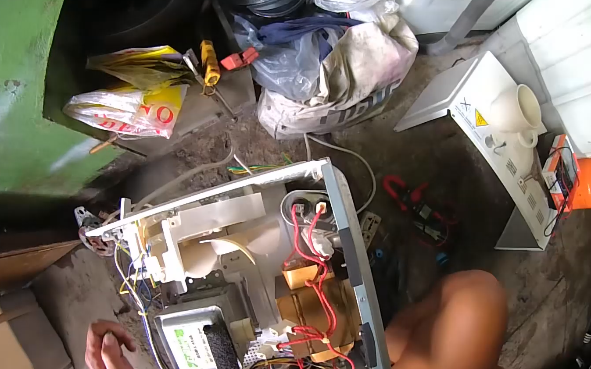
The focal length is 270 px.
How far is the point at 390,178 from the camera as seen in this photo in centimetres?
66.9

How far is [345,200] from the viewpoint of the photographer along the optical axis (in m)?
0.222

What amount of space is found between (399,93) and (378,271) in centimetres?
50.4

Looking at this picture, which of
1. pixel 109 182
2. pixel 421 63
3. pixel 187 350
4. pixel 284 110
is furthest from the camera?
pixel 421 63

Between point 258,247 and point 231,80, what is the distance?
0.343 metres

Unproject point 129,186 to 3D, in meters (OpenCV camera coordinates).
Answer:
(-0.513, -0.005, 0.725)

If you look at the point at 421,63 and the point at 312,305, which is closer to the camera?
the point at 312,305

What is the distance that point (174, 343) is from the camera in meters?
0.195

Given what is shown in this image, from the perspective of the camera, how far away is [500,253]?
0.694 metres

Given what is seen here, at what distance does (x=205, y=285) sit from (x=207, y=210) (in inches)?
4.66

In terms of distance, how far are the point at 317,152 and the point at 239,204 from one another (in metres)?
0.472

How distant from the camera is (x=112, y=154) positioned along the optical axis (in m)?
0.490

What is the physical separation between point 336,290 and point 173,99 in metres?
0.367

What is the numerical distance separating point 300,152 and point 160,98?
386 millimetres

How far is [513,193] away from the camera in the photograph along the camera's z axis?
0.460m

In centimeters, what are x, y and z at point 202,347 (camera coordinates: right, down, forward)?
(-8.3, 14.2, 19.6)

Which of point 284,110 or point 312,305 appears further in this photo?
point 284,110

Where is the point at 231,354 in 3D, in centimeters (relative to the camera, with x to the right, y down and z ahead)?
(-5.5, 14.5, 19.3)

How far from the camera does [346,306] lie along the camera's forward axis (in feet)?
0.739

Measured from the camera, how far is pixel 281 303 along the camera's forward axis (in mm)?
221

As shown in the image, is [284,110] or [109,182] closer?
[284,110]

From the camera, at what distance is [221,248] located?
25.2 centimetres

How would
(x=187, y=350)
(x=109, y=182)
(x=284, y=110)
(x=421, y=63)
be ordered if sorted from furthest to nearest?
(x=421, y=63)
(x=109, y=182)
(x=284, y=110)
(x=187, y=350)
